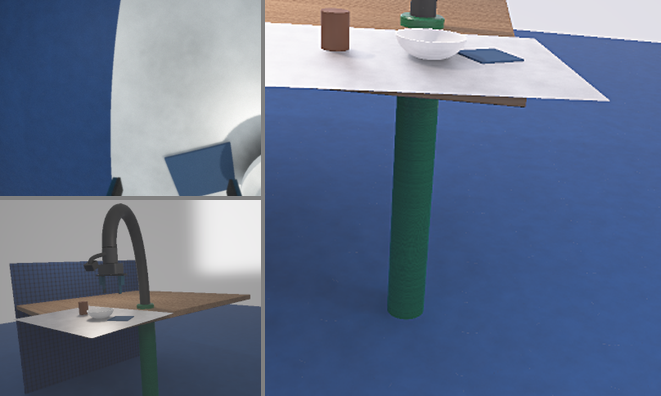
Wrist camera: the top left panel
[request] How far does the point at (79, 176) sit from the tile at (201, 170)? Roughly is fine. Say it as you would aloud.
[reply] forty-seven inches
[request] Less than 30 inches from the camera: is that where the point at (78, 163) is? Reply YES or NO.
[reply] NO
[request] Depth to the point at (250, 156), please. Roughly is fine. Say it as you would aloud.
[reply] nine inches
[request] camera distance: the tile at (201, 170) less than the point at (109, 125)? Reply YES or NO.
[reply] YES
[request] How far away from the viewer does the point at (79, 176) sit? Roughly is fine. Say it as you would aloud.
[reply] forty-nine inches
